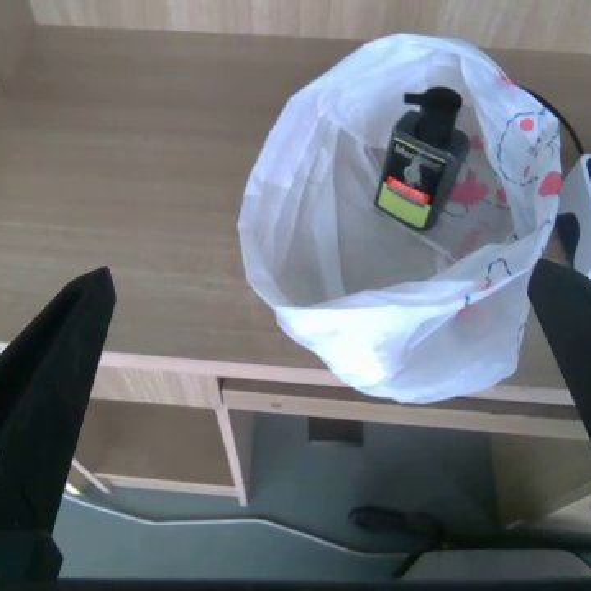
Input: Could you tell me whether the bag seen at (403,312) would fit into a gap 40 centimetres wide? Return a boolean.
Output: True
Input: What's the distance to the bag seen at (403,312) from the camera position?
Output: 0.371 metres.
